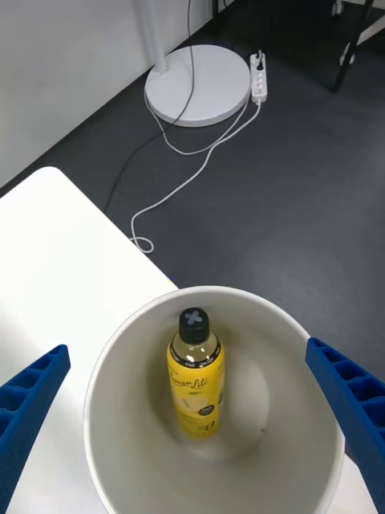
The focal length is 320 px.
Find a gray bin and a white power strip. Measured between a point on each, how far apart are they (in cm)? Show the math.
Gray bin: at (144, 449), depth ≈ 34.0 cm
White power strip: at (260, 77), depth ≈ 164.8 cm
Offset across the image ≈ 124.0 cm
Depth offset = 164.8 − 34.0 = 130.8 cm
Straight-line distance = √(offset across the image² + depth offset²) = √(124.0² + 130.8²) = 180.2 cm
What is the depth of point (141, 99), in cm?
174.9
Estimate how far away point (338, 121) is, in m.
1.523
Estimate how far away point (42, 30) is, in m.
1.284
